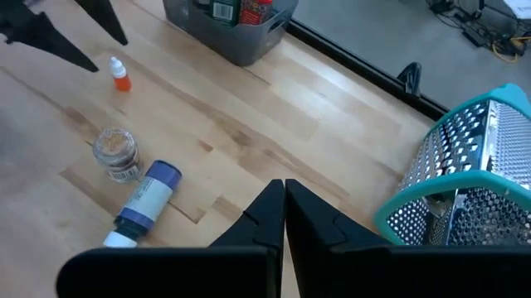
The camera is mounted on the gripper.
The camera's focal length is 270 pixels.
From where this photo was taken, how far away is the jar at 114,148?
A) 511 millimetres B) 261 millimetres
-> B) 261 millimetres
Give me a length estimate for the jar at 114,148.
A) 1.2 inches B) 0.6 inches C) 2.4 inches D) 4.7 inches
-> C) 2.4 inches
